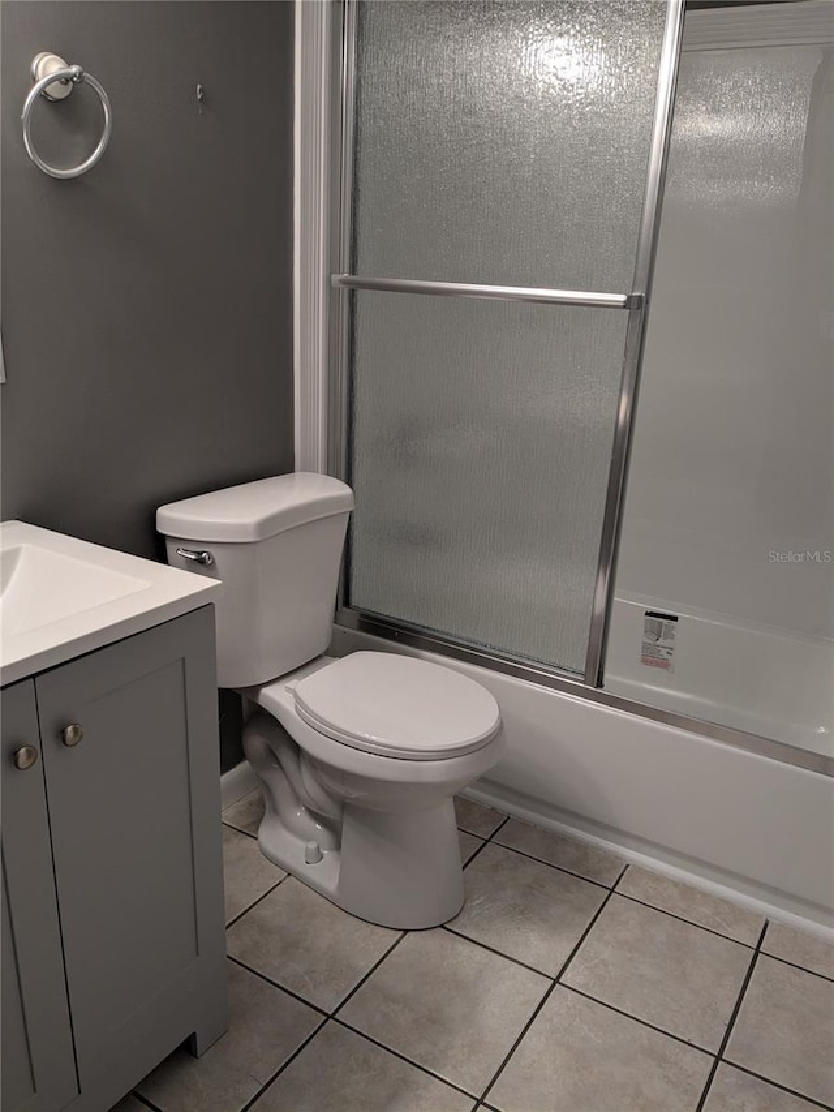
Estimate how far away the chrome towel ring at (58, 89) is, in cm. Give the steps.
Opposite edges: (55, 53), (55, 180)
Physical size ≈ 20.4 cm
Size in pixels = 180 - 53 = 127 px
Focal length ≈ 890 px
Depth = focal length × physical size / size in pixels = 890 × 20.4 / 127 = 143.0 cm
